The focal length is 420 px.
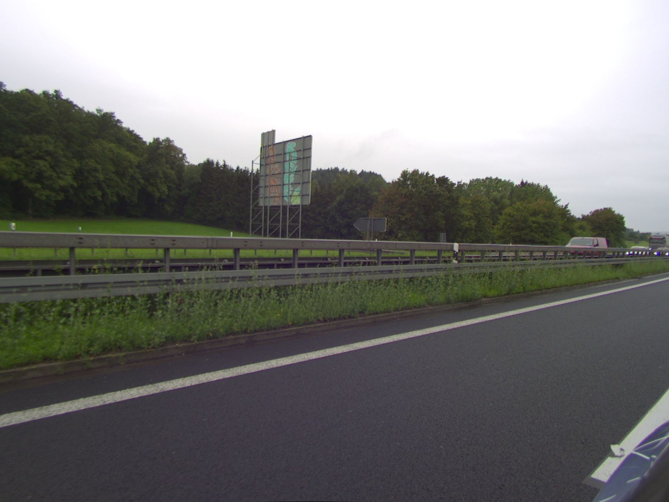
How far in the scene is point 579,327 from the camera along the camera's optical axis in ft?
26.7

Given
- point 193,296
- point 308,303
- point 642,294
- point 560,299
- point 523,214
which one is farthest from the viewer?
point 523,214

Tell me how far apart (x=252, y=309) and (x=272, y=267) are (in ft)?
3.72

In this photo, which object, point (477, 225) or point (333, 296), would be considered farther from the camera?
point (477, 225)

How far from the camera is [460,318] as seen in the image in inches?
349

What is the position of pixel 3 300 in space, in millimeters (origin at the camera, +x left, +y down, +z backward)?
(4009, 585, -4813)

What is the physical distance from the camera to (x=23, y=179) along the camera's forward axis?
74.2 metres

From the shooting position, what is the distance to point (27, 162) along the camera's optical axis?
247ft

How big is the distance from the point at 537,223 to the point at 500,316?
68771mm

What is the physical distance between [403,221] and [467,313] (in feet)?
136

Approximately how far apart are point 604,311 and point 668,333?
2452mm

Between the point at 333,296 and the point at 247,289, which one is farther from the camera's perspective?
the point at 333,296

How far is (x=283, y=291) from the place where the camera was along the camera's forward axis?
7797mm

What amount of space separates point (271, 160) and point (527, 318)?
20.7 meters

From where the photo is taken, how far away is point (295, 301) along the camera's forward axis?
7805 millimetres

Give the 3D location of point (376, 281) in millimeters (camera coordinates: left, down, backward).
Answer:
(-990, 694, -9951)

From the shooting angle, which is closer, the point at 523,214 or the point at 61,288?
the point at 61,288

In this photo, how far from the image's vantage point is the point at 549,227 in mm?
72069

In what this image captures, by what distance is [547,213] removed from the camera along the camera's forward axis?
72.8 metres

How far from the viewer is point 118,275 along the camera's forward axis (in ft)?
18.9

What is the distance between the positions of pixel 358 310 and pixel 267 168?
22235mm

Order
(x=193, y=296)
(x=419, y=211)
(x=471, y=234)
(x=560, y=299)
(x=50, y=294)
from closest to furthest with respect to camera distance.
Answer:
(x=50, y=294), (x=193, y=296), (x=560, y=299), (x=419, y=211), (x=471, y=234)

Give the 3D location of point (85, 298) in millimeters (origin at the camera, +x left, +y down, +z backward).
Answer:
(3483, 631, -5614)
